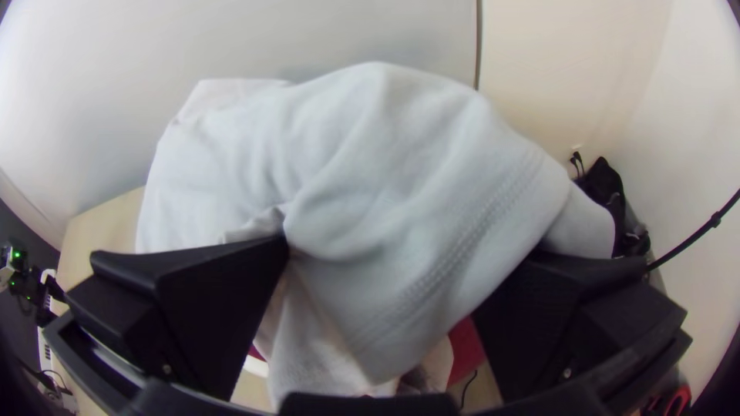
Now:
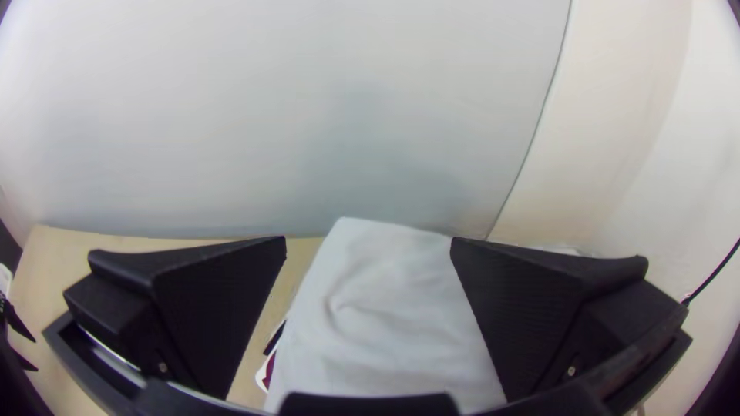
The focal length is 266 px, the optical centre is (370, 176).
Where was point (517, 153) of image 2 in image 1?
[467, 28]
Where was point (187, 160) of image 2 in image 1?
[157, 109]
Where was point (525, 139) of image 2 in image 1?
[469, 10]
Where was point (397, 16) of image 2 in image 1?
out of view
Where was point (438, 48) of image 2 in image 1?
out of view
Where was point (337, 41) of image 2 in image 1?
out of view
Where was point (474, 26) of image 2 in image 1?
out of view
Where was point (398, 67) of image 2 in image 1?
out of view
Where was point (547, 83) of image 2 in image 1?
out of view
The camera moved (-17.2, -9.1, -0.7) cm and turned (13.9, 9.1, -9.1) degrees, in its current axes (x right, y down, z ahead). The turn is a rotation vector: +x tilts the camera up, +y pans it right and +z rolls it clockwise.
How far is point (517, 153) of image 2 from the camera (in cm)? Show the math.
Same point in image 1: (467, 28)
Lens distortion: too large to triangulate
Depth by eye ≈ 50.3 cm
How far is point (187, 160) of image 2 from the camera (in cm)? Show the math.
Same point in image 1: (157, 109)
Lens distortion: too large to triangulate
Depth by eye ≈ 36.1 cm
